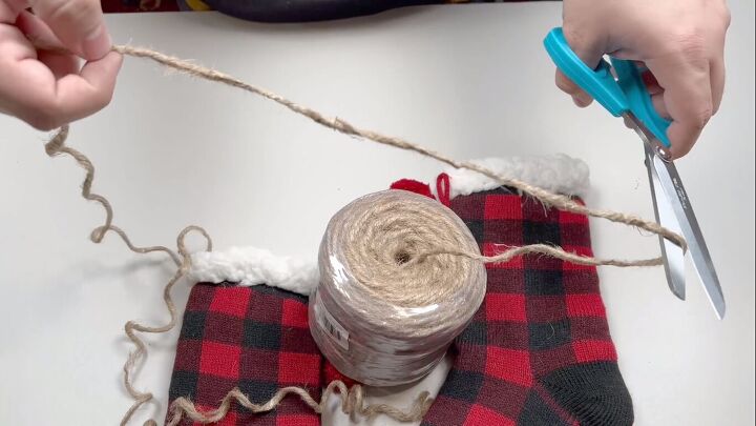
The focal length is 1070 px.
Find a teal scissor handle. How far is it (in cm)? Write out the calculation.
Pixel: (608, 85)
Opposite edges: (545, 39), (668, 126)
Apparent size = sqrt((668 - 545)^2 + (126 - 39)^2) = 151 px
Physical size ≈ 9.9 cm
Depth = focal length * physical size / apparent size = 1070 * 9.9 / 151 = 70.2 cm
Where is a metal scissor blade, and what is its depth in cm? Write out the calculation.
Pixel: (683, 214)
Opposite edges: (630, 113), (722, 317)
Apparent size = sqrt((722 - 630)^2 + (317 - 113)^2) = 224 px
Physical size ≈ 14.4 cm
Depth = focal length * physical size / apparent size = 1070 * 14.4 / 224 = 68.8 cm
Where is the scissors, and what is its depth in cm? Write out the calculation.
Pixel: (657, 157)
Opposite edges: (561, 28), (722, 317)
Apparent size = sqrt((722 - 561)^2 + (317 - 28)^2) = 331 px
Physical size ≈ 21.5 cm
Depth = focal length * physical size / apparent size = 1070 * 21.5 / 331 = 69.5 cm
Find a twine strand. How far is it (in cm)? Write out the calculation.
Pixel: (402, 142)
Opposite edges: (117, 45), (684, 243)
Apparent size = sqrt((684 - 117)^2 + (243 - 45)^2) = 601 px
Physical size ≈ 35.2 cm
Depth = focal length * physical size / apparent size = 1070 * 35.2 / 601 = 62.7 cm
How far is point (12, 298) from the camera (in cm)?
79.7
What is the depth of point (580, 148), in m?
0.891
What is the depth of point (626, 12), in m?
0.667
